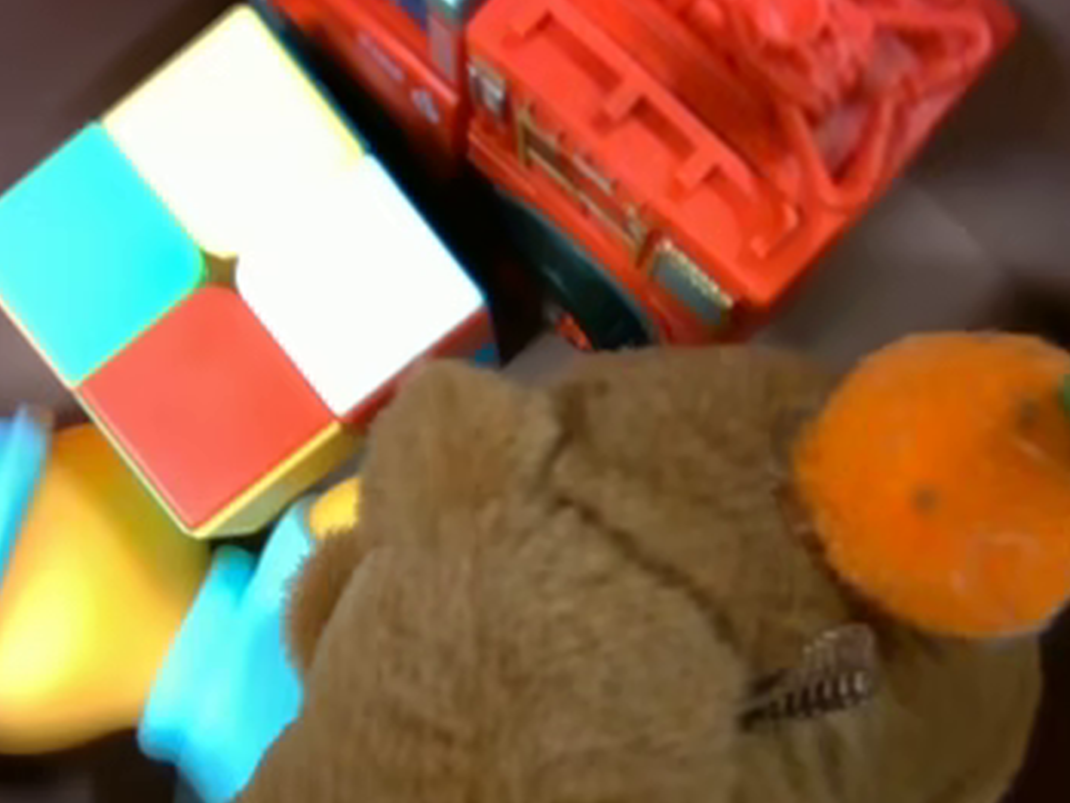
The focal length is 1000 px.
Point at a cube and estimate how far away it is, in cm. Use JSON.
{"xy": [228, 436], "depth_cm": 12.9}
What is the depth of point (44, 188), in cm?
12.8
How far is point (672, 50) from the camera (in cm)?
11.0
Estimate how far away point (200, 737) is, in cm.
14.1
